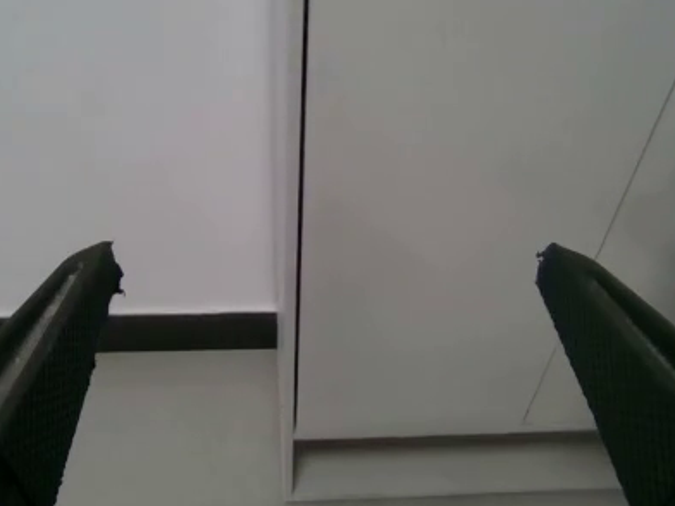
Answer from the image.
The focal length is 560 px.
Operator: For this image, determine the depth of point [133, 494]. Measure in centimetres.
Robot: 54.5
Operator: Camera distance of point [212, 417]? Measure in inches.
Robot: 24.4
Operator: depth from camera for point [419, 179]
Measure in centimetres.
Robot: 35.7
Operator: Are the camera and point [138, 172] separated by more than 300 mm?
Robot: Yes.
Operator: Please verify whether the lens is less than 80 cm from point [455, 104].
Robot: Yes.
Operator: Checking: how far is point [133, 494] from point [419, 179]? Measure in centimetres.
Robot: 43.5
